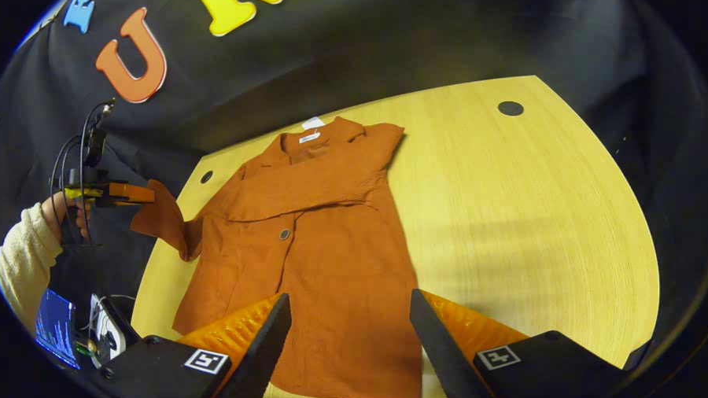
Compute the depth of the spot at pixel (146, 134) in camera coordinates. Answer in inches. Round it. 25 in
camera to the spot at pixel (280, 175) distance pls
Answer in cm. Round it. 53 cm
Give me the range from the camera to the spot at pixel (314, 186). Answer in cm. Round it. 47 cm
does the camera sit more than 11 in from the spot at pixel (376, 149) Yes
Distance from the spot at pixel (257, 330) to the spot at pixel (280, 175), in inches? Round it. 19 in
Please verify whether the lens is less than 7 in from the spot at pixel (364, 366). No
